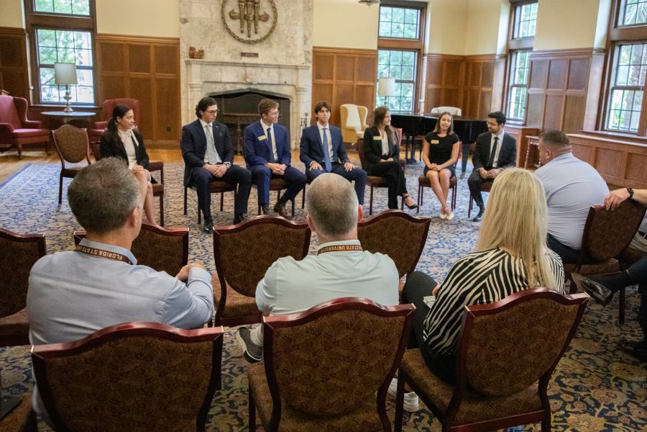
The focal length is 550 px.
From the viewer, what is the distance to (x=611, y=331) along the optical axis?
353 centimetres

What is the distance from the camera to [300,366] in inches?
63.5

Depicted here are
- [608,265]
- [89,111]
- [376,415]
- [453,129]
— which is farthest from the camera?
[89,111]

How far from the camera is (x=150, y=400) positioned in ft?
4.96

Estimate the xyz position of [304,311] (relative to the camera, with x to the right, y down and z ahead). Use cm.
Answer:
(-5, 27, 155)

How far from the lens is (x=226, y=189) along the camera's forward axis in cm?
576

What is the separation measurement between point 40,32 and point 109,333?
11453mm

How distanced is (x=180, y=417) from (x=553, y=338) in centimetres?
122

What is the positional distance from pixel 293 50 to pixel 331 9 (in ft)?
4.21

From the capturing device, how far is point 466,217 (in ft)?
21.4

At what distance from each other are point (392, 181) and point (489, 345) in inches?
184

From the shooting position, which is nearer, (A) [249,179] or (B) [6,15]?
(A) [249,179]

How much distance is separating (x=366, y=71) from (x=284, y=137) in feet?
22.2

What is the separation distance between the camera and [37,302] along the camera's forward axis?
1.58m

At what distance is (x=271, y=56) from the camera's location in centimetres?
1147

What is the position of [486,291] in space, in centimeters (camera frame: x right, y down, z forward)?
(57, 26, 192)

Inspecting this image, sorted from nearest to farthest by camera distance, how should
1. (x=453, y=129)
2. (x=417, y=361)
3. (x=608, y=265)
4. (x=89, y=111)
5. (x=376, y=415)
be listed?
(x=376, y=415) → (x=417, y=361) → (x=608, y=265) → (x=453, y=129) → (x=89, y=111)

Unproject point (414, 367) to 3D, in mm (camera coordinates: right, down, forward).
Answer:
(356, 593, 2168)

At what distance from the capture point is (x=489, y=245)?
82.0 inches

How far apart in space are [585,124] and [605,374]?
7947 millimetres

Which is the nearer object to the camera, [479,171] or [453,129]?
[479,171]

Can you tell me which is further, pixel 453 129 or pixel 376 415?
pixel 453 129

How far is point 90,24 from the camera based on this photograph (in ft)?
36.1
